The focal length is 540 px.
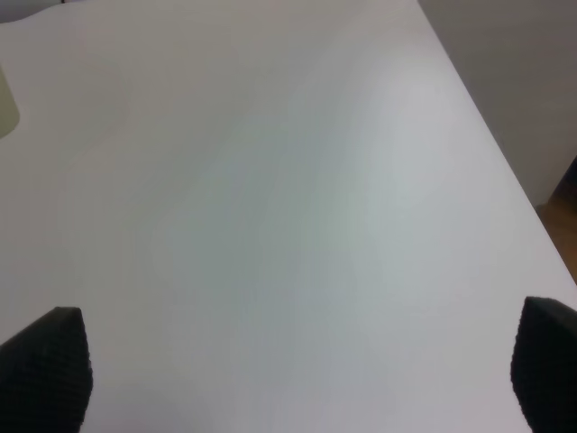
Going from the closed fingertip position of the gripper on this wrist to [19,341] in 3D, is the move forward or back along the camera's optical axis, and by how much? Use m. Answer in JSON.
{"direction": "back", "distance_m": 0.022}

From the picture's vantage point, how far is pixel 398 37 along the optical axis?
562 millimetres

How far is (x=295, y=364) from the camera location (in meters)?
0.34

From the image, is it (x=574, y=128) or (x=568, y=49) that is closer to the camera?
(x=568, y=49)

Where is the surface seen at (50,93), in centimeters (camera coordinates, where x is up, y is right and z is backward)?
(11.8, -21.9, -50.9)

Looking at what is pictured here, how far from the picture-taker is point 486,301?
14.41 inches

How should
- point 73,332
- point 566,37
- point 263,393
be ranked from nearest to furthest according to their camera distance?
point 73,332, point 263,393, point 566,37

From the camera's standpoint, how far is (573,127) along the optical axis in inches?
39.82

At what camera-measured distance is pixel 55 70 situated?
53.2cm

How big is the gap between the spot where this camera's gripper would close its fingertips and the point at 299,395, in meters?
0.22

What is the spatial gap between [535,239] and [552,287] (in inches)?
1.60

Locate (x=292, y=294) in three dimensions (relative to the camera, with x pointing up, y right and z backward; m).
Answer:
(-0.051, 0.004, -0.371)

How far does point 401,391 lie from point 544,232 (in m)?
0.17

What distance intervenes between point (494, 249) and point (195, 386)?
0.23m

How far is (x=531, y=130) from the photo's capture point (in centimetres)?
99.9

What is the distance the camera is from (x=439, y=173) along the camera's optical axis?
0.44 meters

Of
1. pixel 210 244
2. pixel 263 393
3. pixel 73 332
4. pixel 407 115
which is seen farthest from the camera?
pixel 407 115

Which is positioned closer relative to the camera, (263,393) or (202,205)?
(263,393)

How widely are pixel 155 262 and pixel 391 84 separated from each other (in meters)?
0.28

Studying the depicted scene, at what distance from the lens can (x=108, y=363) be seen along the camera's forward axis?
13.42 inches

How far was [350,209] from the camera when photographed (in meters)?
0.42

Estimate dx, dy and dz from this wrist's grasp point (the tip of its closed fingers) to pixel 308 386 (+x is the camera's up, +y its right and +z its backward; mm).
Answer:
(-70, 9, -210)

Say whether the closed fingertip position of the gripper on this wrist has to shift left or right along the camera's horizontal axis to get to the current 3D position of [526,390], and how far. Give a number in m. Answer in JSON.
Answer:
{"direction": "right", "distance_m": 0.047}

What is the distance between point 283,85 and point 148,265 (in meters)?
0.23

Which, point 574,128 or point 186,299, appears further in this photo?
point 574,128

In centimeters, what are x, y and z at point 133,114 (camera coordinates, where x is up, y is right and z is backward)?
(9.5, -13.7, -49.0)
